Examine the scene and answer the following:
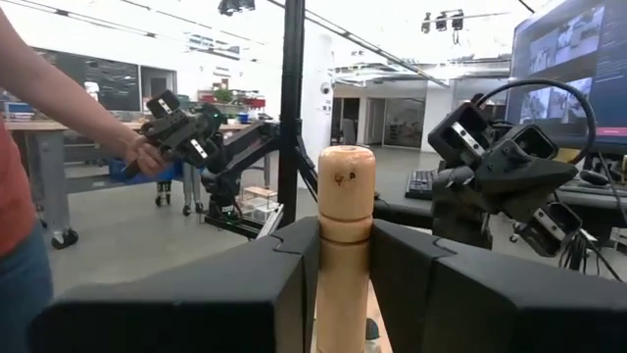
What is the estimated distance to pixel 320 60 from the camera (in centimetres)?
442.4

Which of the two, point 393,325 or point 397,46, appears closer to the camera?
point 393,325

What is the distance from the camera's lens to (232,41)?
192.47 inches

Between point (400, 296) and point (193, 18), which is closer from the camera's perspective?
point (400, 296)

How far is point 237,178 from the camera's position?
87.9 centimetres

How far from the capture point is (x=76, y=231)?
9.303 ft

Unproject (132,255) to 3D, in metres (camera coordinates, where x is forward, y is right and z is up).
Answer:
(2.454, -1.409, -0.604)

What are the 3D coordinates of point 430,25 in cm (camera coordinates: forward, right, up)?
(513.3, 189.5, 246.4)

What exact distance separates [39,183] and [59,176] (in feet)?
0.442

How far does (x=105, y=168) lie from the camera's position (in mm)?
3474

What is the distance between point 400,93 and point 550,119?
4.734 metres

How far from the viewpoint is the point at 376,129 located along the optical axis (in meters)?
5.443

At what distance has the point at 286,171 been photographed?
70.0 centimetres

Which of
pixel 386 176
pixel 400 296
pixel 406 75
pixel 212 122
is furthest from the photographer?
pixel 406 75

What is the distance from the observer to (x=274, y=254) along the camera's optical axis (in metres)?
0.063

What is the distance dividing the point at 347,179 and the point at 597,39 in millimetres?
930

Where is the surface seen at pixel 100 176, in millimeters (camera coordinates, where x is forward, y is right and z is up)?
(3210, -2175, 17)

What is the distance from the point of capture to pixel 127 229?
2935 mm

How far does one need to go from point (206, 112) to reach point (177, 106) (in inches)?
2.94

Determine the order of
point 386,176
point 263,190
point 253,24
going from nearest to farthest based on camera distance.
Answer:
point 386,176, point 263,190, point 253,24

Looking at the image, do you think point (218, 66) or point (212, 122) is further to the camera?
point (218, 66)

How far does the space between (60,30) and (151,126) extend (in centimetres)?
473.8

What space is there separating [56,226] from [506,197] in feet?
10.666
